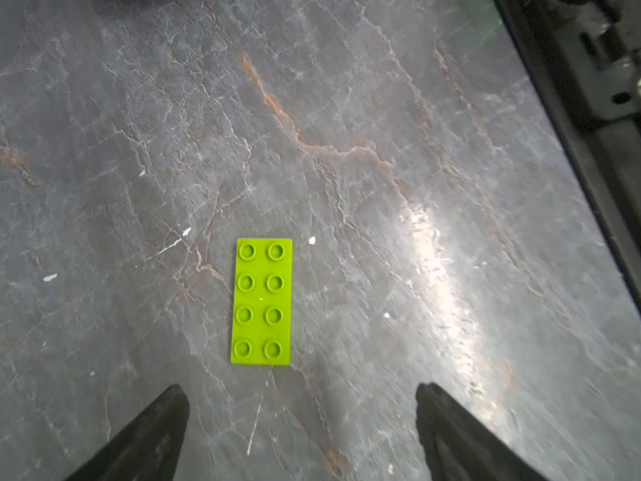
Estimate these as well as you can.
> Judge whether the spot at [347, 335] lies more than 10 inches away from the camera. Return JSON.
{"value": false}
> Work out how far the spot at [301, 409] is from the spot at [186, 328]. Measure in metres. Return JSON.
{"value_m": 0.078}
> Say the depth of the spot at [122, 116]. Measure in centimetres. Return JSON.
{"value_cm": 17.3}
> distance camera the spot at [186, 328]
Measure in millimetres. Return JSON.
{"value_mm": 152}
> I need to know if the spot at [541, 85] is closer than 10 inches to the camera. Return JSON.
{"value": true}
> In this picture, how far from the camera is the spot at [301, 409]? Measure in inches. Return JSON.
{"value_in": 5.7}
